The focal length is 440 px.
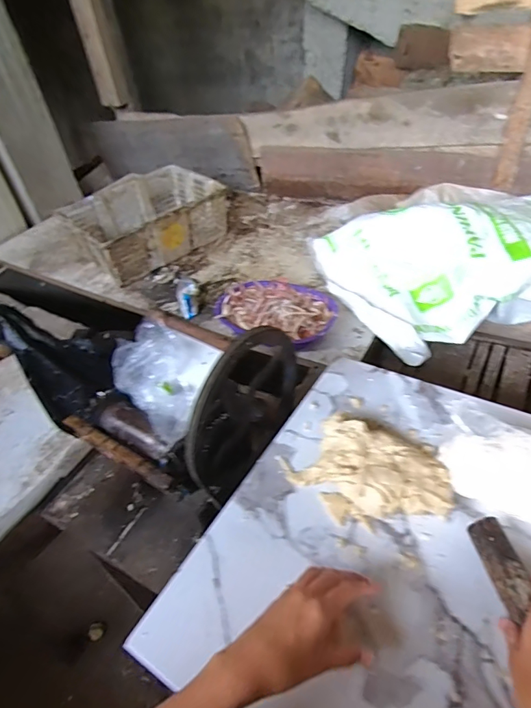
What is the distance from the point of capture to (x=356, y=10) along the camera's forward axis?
2155 mm

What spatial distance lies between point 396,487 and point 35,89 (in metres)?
1.78

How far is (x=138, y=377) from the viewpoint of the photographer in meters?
0.70

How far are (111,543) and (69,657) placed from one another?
0.67 meters

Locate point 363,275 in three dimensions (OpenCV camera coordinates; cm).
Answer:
(24.2, -19.4, 109.4)

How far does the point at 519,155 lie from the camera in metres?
1.31

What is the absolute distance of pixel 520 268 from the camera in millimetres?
948

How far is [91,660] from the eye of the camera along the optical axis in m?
1.21

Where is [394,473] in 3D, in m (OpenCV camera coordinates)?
(0.151, 0.140, 0.522)

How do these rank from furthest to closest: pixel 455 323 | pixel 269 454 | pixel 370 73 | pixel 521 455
pixel 370 73 > pixel 455 323 > pixel 269 454 > pixel 521 455

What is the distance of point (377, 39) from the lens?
2237 mm

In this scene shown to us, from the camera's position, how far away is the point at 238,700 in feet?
1.10

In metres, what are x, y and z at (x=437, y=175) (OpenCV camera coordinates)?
(0.557, -0.578, 1.439)

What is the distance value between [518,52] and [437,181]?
1.247ft

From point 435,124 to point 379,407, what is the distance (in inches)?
43.62

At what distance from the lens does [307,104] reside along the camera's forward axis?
4.996ft

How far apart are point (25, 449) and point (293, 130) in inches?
51.01

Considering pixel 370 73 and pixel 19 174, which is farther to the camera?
pixel 370 73

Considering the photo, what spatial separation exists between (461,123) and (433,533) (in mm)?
1279

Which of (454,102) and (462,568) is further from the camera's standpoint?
(454,102)

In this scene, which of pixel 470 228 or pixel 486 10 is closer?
pixel 470 228

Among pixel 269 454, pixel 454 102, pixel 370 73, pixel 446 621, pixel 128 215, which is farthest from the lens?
pixel 370 73

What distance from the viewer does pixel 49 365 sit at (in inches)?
36.57
